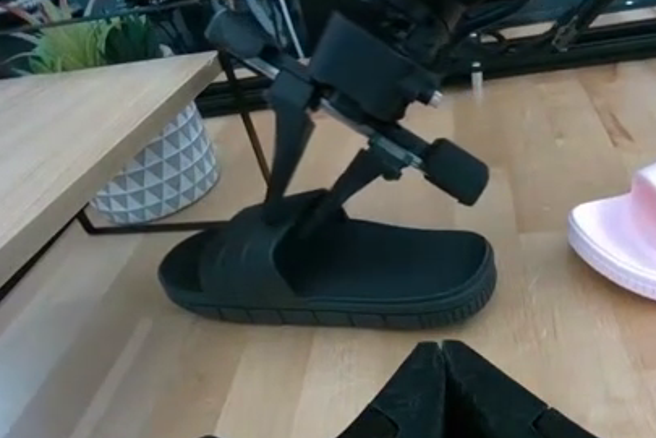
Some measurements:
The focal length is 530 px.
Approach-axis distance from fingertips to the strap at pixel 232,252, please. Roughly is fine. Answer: About 23 centimeters, forward only.
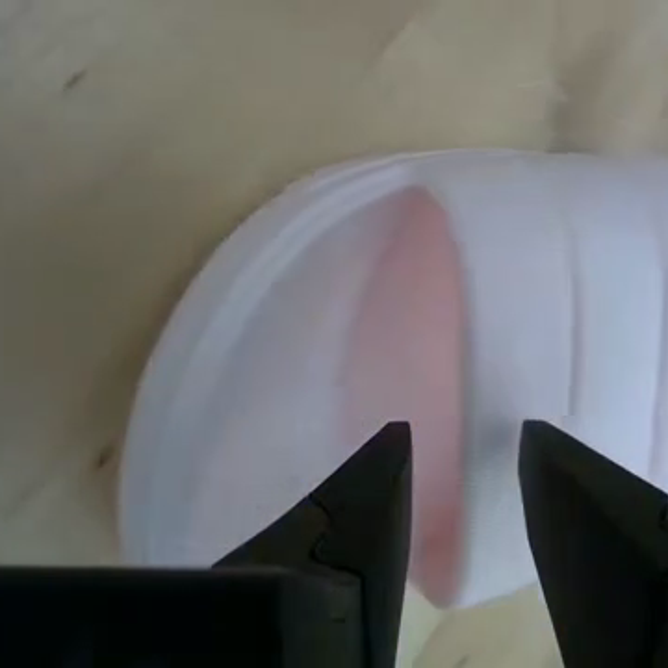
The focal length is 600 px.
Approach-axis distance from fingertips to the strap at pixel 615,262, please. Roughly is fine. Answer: About 2 centimeters, forward only.
